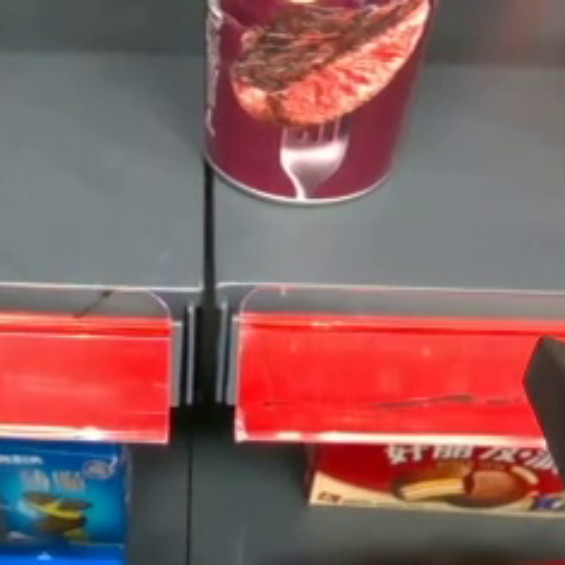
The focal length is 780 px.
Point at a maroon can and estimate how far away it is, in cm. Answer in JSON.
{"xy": [314, 13], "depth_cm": 20.4}
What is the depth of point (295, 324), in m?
0.23
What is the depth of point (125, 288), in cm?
23.4
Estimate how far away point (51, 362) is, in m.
0.24
